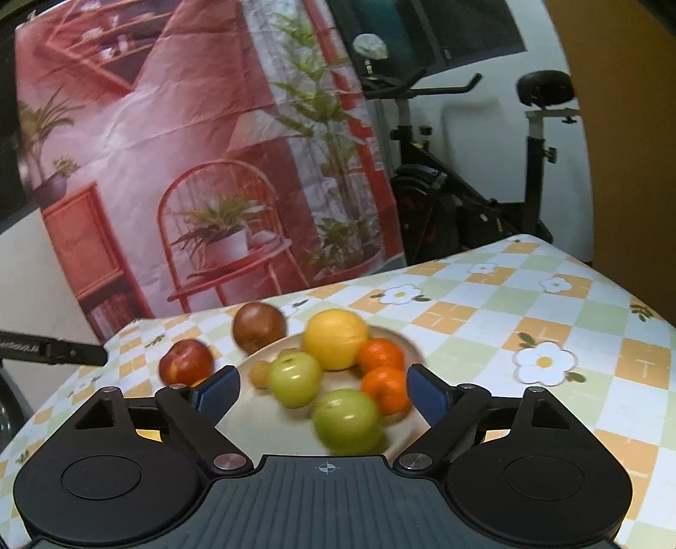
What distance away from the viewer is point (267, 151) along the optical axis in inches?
38.16

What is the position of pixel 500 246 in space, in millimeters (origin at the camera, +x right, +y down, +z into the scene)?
(284, -78, 447)

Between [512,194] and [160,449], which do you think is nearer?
[160,449]

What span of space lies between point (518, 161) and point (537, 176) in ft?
1.049

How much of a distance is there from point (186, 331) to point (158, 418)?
0.476 meters

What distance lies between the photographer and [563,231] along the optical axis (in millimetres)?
1005

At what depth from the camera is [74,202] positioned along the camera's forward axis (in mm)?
674

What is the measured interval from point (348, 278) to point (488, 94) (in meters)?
1.002

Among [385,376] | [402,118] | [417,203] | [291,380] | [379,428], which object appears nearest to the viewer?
[379,428]

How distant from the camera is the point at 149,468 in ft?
0.161

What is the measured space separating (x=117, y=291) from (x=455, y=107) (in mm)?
1516

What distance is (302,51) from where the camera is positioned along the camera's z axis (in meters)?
0.930

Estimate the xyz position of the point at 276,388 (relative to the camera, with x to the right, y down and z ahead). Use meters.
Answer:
(-0.038, 0.074, 0.245)

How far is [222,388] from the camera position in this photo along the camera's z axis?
0.108 m

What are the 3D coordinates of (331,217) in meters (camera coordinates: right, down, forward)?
(0.027, -0.289, 1.148)

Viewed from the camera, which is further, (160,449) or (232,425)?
(232,425)

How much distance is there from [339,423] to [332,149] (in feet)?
3.624

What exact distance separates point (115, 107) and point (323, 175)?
0.769m

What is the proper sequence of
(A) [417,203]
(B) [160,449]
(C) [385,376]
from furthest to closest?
1. (A) [417,203]
2. (C) [385,376]
3. (B) [160,449]

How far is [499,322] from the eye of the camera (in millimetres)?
276

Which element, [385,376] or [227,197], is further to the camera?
[227,197]

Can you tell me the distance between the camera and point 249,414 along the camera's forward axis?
266mm

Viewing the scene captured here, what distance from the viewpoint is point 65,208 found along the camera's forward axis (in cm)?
66.1
